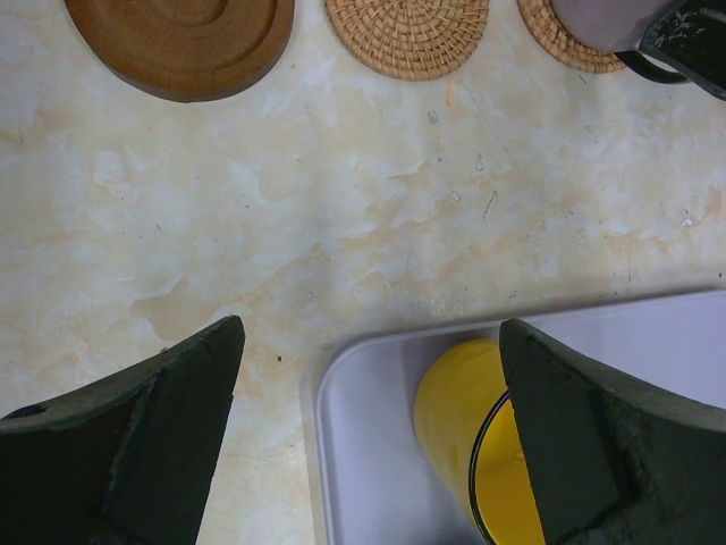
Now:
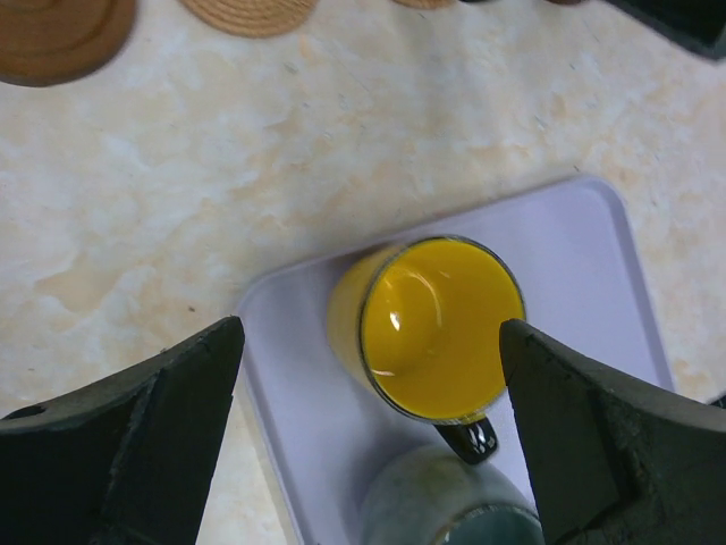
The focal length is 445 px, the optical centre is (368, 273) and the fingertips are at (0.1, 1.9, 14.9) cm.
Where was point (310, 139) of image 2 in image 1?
[437, 196]
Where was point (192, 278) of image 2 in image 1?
[286, 326]
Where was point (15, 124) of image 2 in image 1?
[148, 136]
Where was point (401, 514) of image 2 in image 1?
out of view
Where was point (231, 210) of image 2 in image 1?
[340, 260]
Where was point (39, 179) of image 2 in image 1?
[158, 197]
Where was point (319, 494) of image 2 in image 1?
out of view
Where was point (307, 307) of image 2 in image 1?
[399, 383]
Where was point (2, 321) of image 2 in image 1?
[95, 336]
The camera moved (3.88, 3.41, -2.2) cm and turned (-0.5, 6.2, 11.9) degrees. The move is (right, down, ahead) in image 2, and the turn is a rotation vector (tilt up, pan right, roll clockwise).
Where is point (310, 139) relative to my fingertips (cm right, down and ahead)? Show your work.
Same point in image 1: (437, 196)
Lens distortion: small
Without the rotation = (437, 196) rotated by (0.5, -6.2, -11.9) degrees = (371, 185)
Parallax in x = 371 - 310 = 61 px
Pixels from centre = 371 - 368 = 3 px
Depth = (focal length · move right - pixels from centre · move ahead) / parallax = (445 · 3.88 - 3 · (-2.2)) / 61 = (1726.6 - (-6.6)) / 61 = 1733.2 / 61 = 28.4 cm
Right of the camera = (x - centre x) · depth / focal length = (310 - 368) · 28.4 / 445 = -3.7 cm
Down from the camera = (y - centre y) · depth / focal length = (139 - 273) · 28.4 / 445 = -8.6 cm
Offset = (right, down, depth) - fingertips = (-3.7, -8.6, 28.4) - (0.1, 1.9, 14.9) = (-3.8, -10.5, 13.5) cm
Between the fingers? no
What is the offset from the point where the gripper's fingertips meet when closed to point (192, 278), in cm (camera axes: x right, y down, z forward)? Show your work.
Same point in image 1: (286, 326)
Lens distortion: small
Without the rotation = (286, 326) rotated by (0.5, -6.2, -11.9) degrees = (248, 345)
Parallax in y = 345 - 278 = 67 px
Pixels from centre = 345 - 273 = 72 px
Depth = (focal length · move down - pixels from centre · move ahead) / parallax = (445 · 3.41 - 72 · (-2.2)) / 67 = (1517.45 - (-158.4)) / 67 = 1675.85 / 67 = 25.0 cm
Right of the camera = (x - centre x) · depth / focal length = (192 - 368) · 25.0 / 445 = -9.9 cm
Down from the camera = (y - centre y) · depth / focal length = (278 - 273) · 25.0 / 445 = 0.3 cm
Offset = (right, down, depth) - fingertips = (-9.9, 0.3, 25.0) - (0.1, 1.9, 14.9) = (-10.0, -1.6, 10.1) cm
Between the fingers? no
